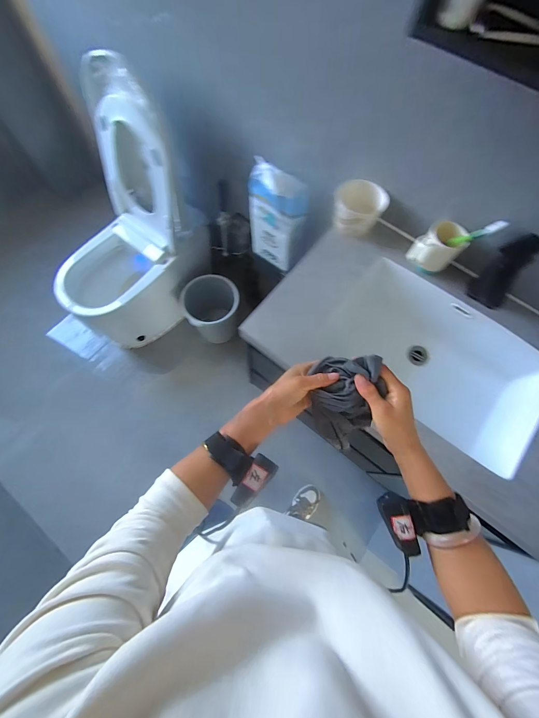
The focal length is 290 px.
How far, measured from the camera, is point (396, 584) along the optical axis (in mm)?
1159

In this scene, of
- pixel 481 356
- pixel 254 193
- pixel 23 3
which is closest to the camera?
pixel 481 356

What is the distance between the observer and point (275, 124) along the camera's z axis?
1204 millimetres

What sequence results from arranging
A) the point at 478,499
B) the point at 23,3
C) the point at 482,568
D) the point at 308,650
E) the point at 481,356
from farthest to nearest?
1. the point at 23,3
2. the point at 481,356
3. the point at 478,499
4. the point at 482,568
5. the point at 308,650

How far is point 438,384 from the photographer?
82.8 cm

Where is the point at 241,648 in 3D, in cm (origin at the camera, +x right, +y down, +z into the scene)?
(-1.9, 19.6, 19.9)

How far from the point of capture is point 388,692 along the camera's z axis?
0.620 feet

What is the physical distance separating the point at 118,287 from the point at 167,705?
4.762ft

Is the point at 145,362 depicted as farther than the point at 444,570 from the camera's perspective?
Yes

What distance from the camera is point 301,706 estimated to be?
0.530 ft

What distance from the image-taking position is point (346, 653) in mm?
212

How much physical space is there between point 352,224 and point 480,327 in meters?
0.419

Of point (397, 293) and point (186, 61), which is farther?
point (186, 61)

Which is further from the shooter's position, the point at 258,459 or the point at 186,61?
the point at 186,61

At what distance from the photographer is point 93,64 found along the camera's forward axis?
87.2 cm

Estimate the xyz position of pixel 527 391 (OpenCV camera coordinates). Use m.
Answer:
(0.613, 0.078, 0.700)

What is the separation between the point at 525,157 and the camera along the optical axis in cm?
63.1

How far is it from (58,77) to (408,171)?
1.633m

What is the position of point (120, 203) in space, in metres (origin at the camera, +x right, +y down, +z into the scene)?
(-0.633, -0.660, 1.253)

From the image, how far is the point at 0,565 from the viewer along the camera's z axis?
2.878 ft

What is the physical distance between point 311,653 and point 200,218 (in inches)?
55.81

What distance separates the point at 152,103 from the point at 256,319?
111.7cm

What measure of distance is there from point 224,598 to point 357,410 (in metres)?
0.252
